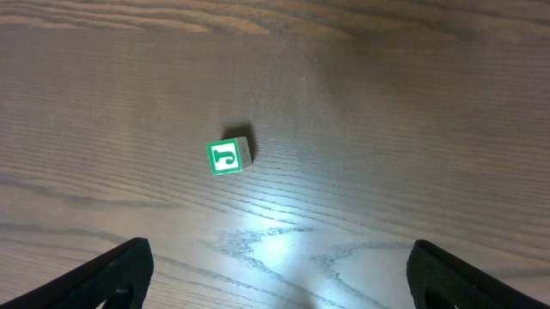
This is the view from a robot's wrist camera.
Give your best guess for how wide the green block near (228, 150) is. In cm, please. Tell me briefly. Edge to edge, the green block near (228, 150) spans 3.7 cm.
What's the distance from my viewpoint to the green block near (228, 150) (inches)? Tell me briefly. Looking through the camera, the green block near (228, 150) is about 9.7 in away.
